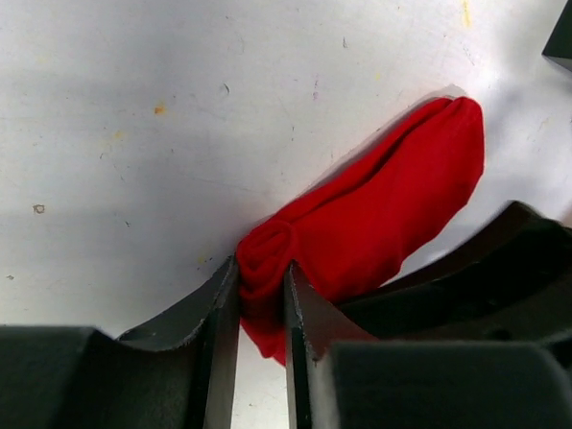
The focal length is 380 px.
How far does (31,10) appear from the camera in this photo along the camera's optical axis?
0.08 meters

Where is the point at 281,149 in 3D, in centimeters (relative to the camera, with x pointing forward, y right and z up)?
(14.2, -0.2, 2.5)

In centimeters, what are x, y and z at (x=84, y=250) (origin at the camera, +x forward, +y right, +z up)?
(11.6, -6.3, -1.1)

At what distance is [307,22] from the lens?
0.12 meters

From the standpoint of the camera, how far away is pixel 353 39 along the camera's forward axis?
0.14 m

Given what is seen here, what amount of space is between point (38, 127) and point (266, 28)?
0.07 m

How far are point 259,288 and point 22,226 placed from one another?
7.8 centimetres

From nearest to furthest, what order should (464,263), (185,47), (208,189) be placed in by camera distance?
1. (185,47)
2. (208,189)
3. (464,263)

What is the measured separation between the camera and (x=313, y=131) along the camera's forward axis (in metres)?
0.15

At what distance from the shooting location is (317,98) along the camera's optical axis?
0.14m

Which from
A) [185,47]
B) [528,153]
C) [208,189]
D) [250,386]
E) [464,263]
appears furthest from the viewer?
[528,153]

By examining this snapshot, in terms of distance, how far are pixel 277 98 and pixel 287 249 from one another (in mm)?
57

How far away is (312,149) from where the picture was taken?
0.15 meters

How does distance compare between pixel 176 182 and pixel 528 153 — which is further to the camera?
pixel 528 153

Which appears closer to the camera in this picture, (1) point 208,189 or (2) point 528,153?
(1) point 208,189

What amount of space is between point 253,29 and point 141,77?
0.04 metres

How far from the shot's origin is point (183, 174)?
0.406ft

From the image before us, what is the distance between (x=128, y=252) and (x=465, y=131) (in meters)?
0.17

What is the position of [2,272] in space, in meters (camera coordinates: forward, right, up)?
(0.104, -0.081, -0.016)

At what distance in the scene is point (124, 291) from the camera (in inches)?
5.13

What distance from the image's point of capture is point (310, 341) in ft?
0.23

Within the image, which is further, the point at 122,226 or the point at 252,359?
the point at 252,359

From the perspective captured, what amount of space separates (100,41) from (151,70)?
1.4 cm
